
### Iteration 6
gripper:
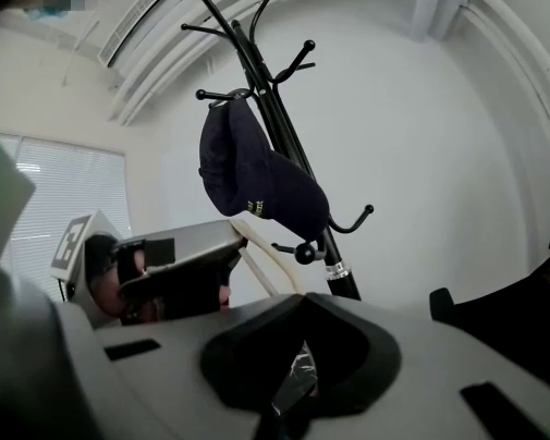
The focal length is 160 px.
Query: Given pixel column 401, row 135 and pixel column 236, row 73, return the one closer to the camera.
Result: pixel column 401, row 135
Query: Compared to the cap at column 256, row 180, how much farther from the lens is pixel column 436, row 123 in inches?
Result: approximately 13.6 in

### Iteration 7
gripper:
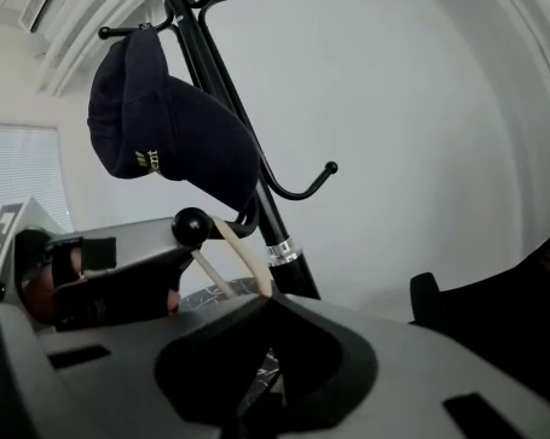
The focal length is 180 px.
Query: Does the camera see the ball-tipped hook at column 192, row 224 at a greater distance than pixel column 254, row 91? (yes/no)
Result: no
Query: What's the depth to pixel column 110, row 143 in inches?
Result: approximately 5.4 in
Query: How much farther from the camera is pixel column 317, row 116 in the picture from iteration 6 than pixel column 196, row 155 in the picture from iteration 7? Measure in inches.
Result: 27.0 in
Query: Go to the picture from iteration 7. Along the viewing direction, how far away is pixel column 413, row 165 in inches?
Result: approximately 26.6 in
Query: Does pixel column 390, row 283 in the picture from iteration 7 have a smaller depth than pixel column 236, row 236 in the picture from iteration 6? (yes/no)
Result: no
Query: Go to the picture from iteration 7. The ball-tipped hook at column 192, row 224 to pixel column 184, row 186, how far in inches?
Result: approximately 36.9 in
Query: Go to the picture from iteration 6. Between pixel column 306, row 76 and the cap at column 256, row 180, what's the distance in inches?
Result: approximately 43.1 in
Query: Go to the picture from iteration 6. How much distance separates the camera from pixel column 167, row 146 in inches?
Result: approximately 57.0 in
